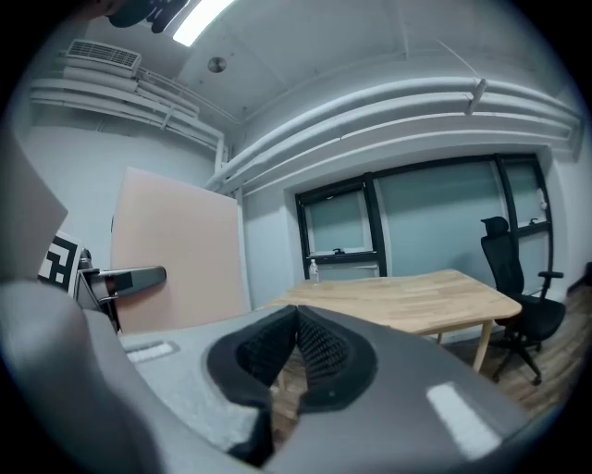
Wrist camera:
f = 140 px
Point 399,319 and point 218,140: which is further from the camera?
Answer:
My answer is point 218,140.
Between point 232,115 and point 218,140, how far is it? A rough figure will do.
Answer:
Approximately 0.6 m.
what depth is point 330,199 at
A rough figure will do.
Answer:
Roughly 1.7 m from the viewpoint.
